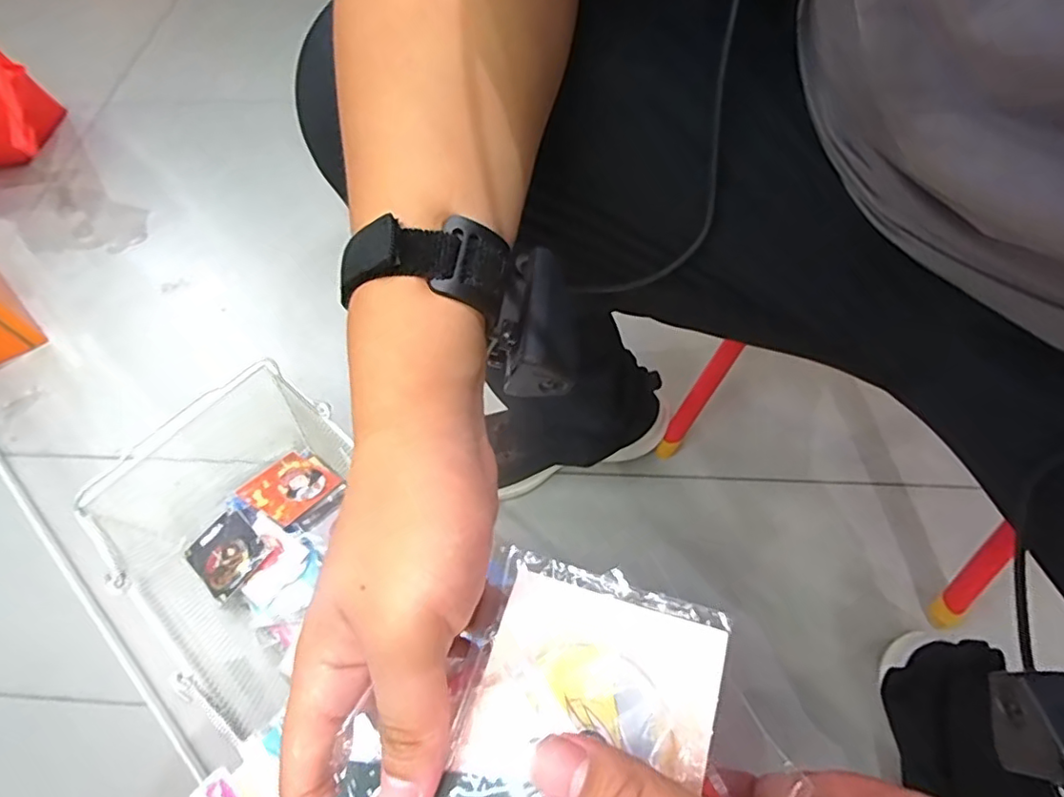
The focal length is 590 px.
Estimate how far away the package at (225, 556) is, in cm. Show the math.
Edges: (198, 576), (252, 522)
Actual size ≈ 8.8 cm
Apparent size = √((252 − 198)² + (576 − 522)²) = 76 px
Depth = focal length × actual size ÷ apparent size = 590 × 8.8 ÷ 76 = 68.3 cm
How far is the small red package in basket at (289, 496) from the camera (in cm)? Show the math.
Edges: (235, 495), (344, 480)
Actual size ≈ 13.8 cm
Apparent size = √((344 − 235)² + (495 − 480)²) = 110 px
Depth = focal length × actual size ÷ apparent size = 590 × 13.8 ÷ 110 = 74.0 cm
